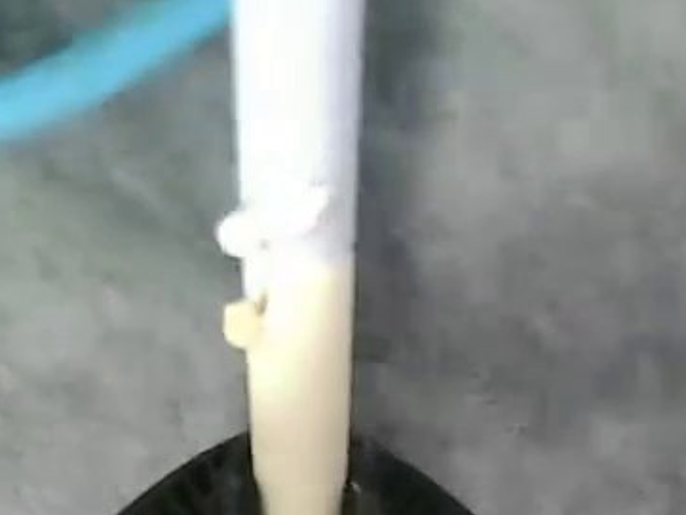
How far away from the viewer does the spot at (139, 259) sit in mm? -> 107 millimeters
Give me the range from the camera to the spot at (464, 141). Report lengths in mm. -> 97 millimeters
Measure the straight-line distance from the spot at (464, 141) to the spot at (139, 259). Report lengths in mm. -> 42 millimeters
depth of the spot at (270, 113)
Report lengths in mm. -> 82 millimeters
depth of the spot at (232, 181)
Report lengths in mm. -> 102 millimeters
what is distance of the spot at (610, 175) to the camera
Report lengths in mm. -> 97 millimeters
